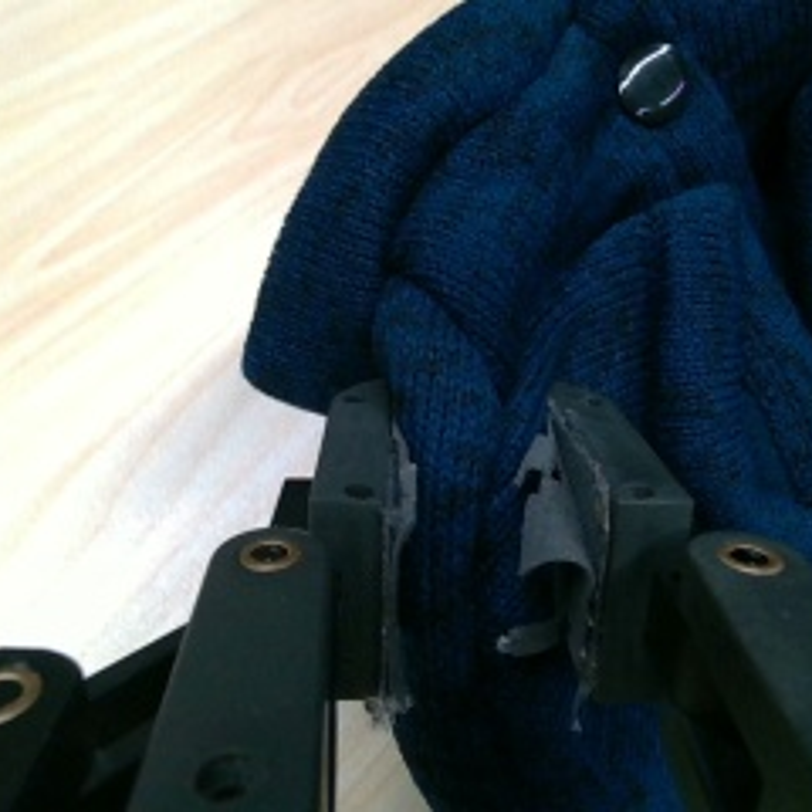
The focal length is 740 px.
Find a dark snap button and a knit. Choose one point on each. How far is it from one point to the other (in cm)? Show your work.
Dark snap button: at (651, 82), depth ~ 11.3 cm
Knit: at (735, 306), depth ~ 10.6 cm
Difference in the image plane ~ 3.7 cm
Depth difference = 11.3 - 10.6 = 0.7 cm
Straight-line distance = sqrt(difference in the image plane**2 + depth difference**2) = sqrt(3.7**2 + 0.7**2) = 3.8 cm
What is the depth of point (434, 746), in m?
0.092
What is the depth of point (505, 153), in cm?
10.0
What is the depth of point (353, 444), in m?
0.087
